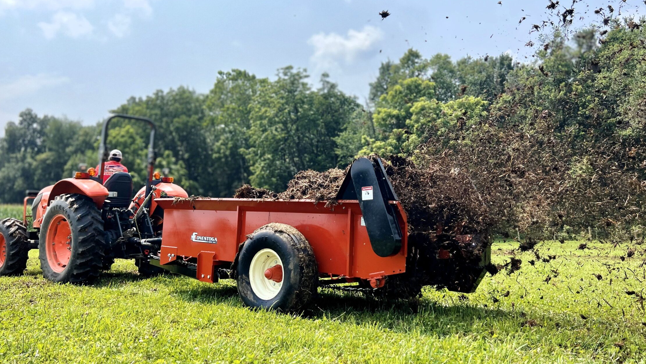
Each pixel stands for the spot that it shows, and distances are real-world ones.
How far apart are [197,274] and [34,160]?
68107mm

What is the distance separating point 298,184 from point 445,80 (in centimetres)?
1522

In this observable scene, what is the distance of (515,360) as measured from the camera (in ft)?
13.7

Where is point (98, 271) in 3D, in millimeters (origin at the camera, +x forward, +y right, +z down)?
(7691, -3329, 1319)

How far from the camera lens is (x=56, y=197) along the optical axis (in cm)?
857

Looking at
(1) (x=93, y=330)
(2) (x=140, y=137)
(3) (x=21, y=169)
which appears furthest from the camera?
(3) (x=21, y=169)

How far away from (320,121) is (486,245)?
33917mm

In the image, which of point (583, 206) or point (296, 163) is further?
point (296, 163)

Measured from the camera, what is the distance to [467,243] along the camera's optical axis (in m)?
5.46

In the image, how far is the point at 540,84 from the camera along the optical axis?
8.17 meters

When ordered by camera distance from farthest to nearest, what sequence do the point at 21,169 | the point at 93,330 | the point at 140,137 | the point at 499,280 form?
the point at 21,169, the point at 140,137, the point at 499,280, the point at 93,330

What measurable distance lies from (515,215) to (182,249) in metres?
4.36

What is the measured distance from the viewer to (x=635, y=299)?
22.5 ft

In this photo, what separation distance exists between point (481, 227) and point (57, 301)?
4996mm

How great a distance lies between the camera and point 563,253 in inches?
457

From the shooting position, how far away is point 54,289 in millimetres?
7032

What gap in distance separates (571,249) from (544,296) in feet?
8.87

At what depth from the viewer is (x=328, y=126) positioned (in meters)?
40.0

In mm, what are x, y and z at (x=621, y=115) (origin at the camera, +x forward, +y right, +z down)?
(6983, 4089, -913)

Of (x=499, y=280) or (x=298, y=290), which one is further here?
(x=499, y=280)

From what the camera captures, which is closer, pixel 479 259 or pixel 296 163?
pixel 479 259

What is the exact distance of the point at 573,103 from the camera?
784 cm

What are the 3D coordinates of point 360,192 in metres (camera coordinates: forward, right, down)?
(5.21, 0.38, 0.10)
